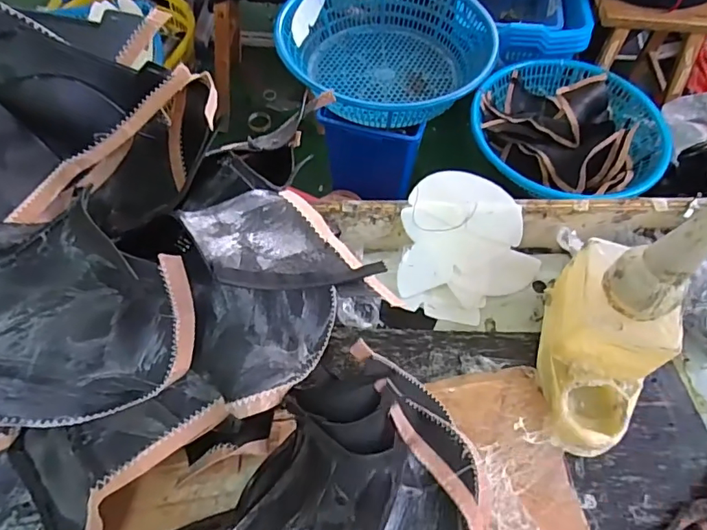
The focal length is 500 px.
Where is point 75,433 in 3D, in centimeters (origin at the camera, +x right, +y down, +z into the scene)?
(-24.4, 14.8, 46.3)

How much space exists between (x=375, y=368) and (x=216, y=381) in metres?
0.15

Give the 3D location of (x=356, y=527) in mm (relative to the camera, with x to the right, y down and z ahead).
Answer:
(4, 234, 455)

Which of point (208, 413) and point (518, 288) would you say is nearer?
point (208, 413)

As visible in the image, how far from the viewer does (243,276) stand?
406 millimetres

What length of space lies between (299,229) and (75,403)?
0.25 meters

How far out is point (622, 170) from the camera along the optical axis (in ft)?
4.05

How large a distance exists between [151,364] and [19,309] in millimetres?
111

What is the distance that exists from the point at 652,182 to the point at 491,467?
41.19 inches

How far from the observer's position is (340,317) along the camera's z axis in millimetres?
612

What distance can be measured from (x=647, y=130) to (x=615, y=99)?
18.4cm

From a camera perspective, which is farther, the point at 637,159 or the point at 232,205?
the point at 637,159

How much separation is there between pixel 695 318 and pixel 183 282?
1.865ft

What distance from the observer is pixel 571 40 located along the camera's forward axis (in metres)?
1.38

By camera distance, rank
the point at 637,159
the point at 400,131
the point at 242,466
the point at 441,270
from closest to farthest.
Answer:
the point at 242,466 < the point at 441,270 < the point at 400,131 < the point at 637,159

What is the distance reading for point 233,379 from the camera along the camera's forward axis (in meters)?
0.48

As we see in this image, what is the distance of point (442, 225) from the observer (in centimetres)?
61.1

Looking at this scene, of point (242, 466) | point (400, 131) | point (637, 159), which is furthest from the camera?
point (637, 159)

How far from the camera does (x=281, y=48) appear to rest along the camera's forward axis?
44.15 inches

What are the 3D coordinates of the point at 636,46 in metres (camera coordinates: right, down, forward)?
(1.117, -0.860, 1.869)

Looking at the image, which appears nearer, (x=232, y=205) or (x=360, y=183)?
(x=232, y=205)

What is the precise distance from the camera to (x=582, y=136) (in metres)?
1.28

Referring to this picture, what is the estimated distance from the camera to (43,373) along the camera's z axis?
1.413 feet
